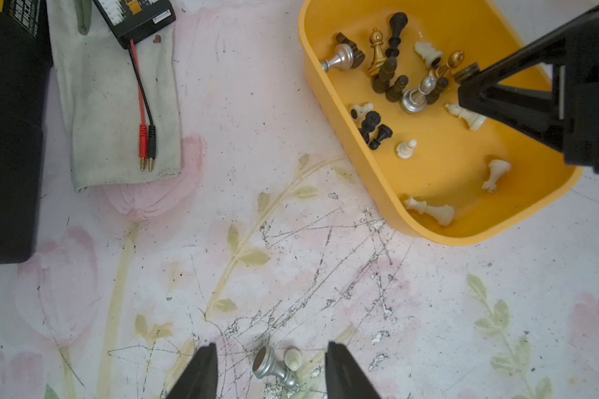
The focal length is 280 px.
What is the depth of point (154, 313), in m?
0.266
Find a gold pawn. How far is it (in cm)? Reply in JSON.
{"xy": [376, 38], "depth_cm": 28.1}
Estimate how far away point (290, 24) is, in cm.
32.0
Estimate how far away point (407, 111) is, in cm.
28.9
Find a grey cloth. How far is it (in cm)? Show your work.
Pixel: (97, 83)
Edges: (57, 76), (172, 62)
Apparent size = √((172 − 57)² + (76 − 62)²) = 116 px
Actual size ≈ 11.9 cm
Distance = focal length × actual size / apparent size = 280 × 11.9 / 116 = 28.7 cm
